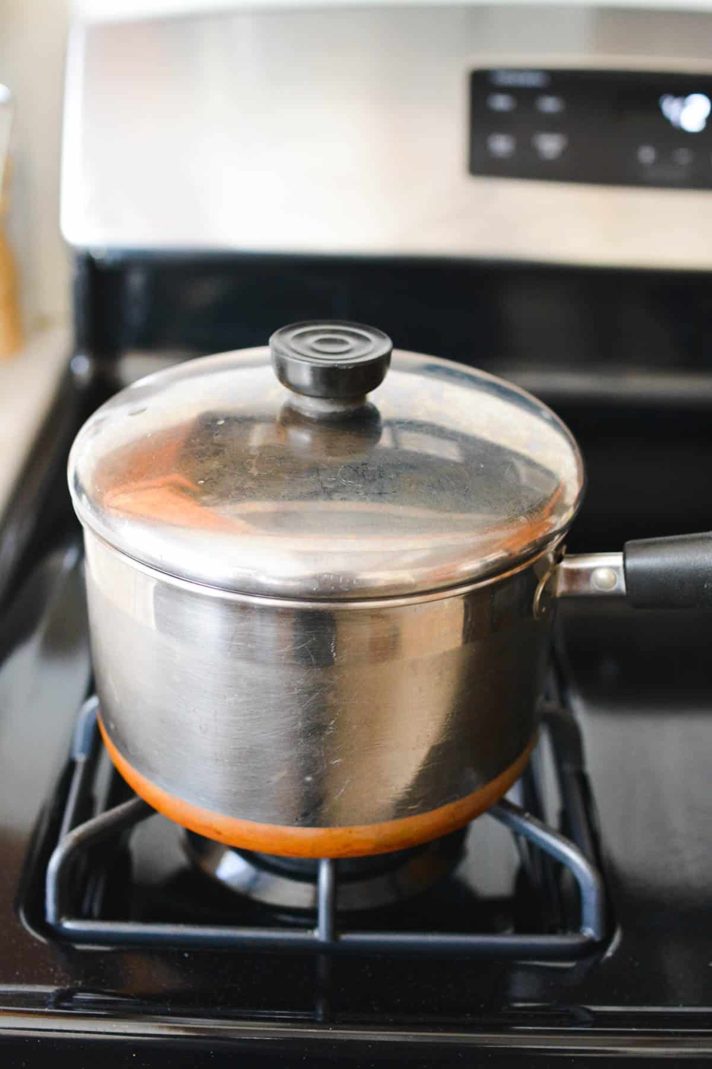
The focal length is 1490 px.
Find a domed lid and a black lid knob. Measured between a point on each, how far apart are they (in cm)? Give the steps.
Domed lid: pixel (326, 471), depth ≈ 55.2 cm
Black lid knob: pixel (331, 358), depth ≈ 57.4 cm
Offset in the image plane ≈ 4.5 cm
Depth offset = 57.4 − 55.2 = 2.2 cm
Distance = √(offset in the image plane² + depth offset²) = √(4.5² + 2.2²) = 5.0 cm
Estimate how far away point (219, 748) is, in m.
0.559
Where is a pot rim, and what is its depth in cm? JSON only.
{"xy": [330, 602], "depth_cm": 51.9}
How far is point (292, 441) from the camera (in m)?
0.568
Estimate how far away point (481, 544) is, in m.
0.535
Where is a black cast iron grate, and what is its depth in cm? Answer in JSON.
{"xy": [328, 876], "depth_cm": 59.7}
